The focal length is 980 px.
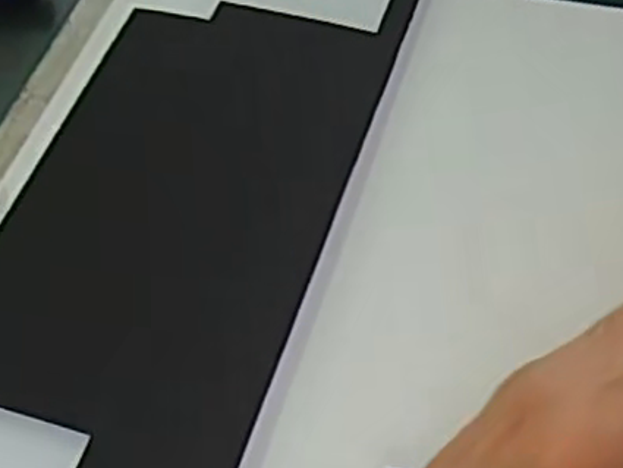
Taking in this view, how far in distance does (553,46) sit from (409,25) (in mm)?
71

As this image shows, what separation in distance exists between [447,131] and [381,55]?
5.8cm

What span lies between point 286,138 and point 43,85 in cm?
12.9

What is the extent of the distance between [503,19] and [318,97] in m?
0.100

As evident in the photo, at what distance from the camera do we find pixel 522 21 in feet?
1.584

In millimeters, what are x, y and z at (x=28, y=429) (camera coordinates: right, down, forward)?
(-105, 72, 365)

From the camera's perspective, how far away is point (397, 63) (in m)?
0.470

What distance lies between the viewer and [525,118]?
45.4cm

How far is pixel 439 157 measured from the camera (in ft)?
1.454

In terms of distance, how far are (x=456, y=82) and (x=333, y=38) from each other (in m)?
0.064

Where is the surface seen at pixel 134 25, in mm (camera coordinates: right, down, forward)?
(-90, -105, 488)

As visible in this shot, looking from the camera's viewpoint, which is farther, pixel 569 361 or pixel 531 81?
pixel 531 81

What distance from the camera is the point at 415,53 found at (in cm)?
47.4

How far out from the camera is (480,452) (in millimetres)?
282

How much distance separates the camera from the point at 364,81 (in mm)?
487

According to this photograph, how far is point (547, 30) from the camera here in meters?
0.480

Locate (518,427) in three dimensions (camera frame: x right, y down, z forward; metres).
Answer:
(0.056, 0.053, 0.271)

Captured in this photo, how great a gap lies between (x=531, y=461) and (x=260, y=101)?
29.0 centimetres

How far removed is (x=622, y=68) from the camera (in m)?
0.467
